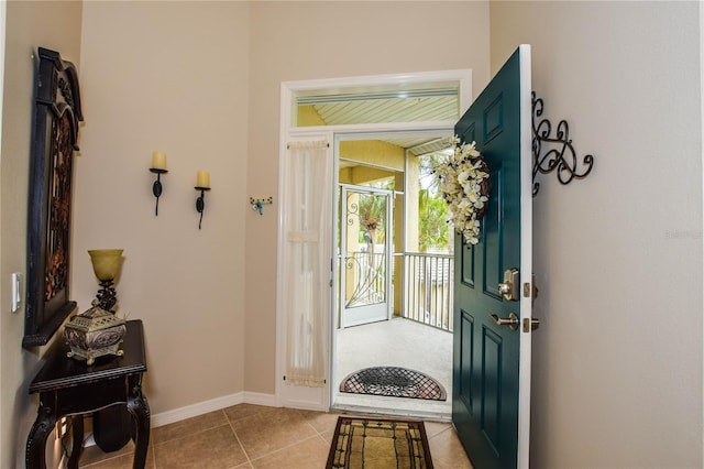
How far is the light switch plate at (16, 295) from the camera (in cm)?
110.1
